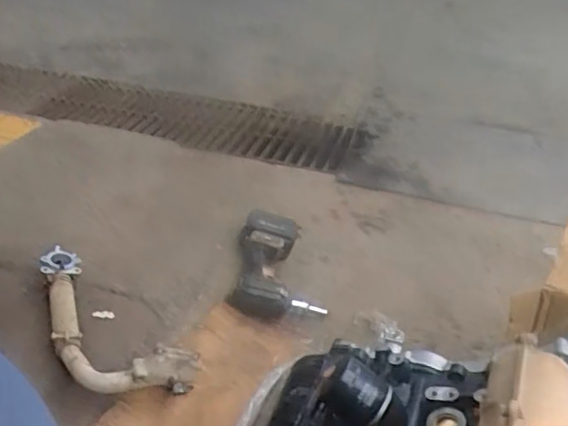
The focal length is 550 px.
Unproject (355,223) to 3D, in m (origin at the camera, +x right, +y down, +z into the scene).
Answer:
(0.196, 0.027, 1.509)

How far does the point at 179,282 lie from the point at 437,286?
58.0cm

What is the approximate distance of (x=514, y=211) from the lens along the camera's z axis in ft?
5.00

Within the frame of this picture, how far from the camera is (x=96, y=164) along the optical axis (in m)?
1.76

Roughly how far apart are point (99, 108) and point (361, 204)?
1.32 m

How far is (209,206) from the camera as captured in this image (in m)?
1.48

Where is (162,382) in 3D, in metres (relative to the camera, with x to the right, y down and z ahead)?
(-0.205, 0.285, 0.929)

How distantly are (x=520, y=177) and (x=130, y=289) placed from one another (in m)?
1.11

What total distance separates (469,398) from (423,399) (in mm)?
55

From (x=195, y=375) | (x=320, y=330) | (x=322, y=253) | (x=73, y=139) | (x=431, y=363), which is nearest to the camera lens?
(x=431, y=363)

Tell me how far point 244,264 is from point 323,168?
0.66 m

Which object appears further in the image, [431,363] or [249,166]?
[249,166]

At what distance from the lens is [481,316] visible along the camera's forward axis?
3.699 ft

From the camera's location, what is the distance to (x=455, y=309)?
1170 millimetres

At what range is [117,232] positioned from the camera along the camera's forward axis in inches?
55.69

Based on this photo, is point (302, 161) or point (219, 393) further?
point (302, 161)

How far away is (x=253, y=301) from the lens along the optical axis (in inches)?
45.07

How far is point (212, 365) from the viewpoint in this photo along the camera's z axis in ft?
3.36

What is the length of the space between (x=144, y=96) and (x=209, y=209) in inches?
41.50

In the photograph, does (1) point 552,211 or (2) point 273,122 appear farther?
(2) point 273,122

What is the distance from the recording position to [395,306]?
1200 millimetres

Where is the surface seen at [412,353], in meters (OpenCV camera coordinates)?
(0.176, 0.193, 0.756)

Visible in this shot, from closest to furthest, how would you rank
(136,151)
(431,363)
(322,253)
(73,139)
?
(431,363) < (322,253) < (136,151) < (73,139)
